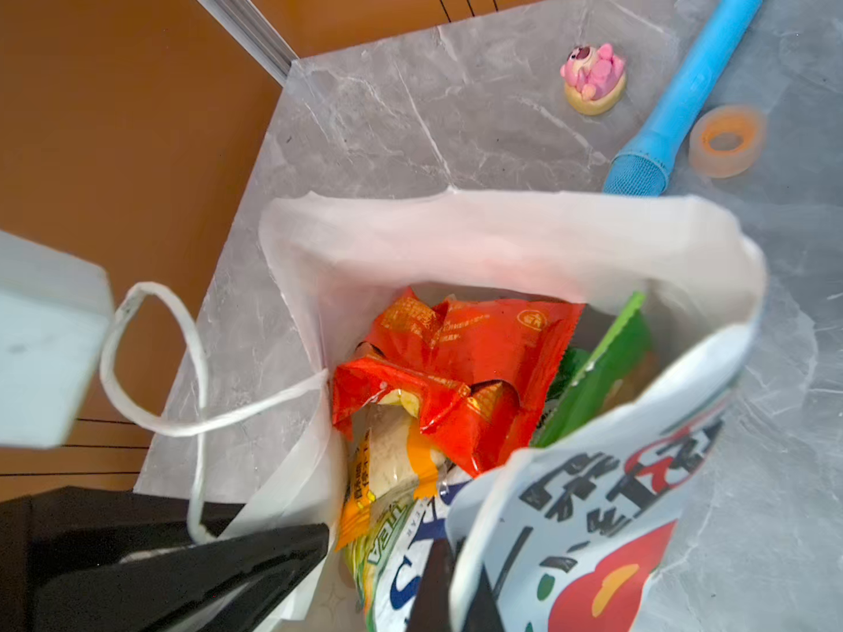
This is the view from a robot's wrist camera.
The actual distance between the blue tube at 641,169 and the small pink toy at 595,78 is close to 4.6 in.
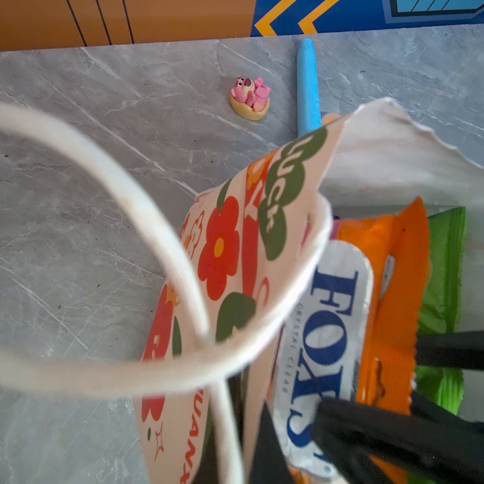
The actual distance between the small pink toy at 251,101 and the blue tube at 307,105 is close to 3.3 in.
